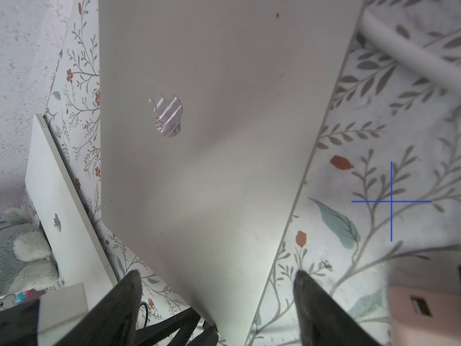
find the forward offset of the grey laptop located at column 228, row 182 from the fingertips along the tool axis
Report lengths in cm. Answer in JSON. {"result_cm": 5.2}
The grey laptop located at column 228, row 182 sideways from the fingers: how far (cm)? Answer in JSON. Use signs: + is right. {"right_cm": 0.6}
